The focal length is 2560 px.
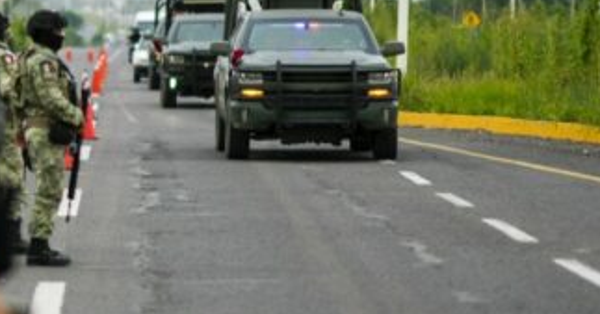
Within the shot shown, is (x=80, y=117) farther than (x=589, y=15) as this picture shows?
No

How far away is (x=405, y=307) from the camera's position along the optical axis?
1355 cm

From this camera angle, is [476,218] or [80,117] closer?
[80,117]

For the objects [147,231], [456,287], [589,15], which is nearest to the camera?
[456,287]

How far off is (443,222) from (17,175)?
4.55m

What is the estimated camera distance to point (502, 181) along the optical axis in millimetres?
24545

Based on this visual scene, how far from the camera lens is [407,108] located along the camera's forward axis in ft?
140

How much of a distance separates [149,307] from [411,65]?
37725 mm

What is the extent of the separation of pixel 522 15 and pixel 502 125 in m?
9.31

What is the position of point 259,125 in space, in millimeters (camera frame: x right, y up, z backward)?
(-443, 342, -27757)

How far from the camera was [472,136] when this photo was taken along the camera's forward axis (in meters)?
35.7

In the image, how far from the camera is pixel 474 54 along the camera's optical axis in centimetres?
5052

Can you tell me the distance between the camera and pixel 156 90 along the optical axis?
6496 cm

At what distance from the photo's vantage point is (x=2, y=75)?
633 inches

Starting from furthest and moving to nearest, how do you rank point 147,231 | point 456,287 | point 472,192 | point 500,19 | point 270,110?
point 500,19, point 270,110, point 472,192, point 147,231, point 456,287

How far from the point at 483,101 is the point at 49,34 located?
2551cm

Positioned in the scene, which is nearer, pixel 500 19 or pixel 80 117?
pixel 80 117

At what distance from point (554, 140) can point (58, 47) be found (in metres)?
19.9

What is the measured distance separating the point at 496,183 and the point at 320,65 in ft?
13.6

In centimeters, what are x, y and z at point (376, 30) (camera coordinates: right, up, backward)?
(163, 270, -5483)

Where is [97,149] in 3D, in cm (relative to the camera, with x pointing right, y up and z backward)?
(-246, 9, -3107)

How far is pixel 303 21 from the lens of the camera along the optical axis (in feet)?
96.3

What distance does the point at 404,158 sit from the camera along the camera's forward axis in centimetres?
2886
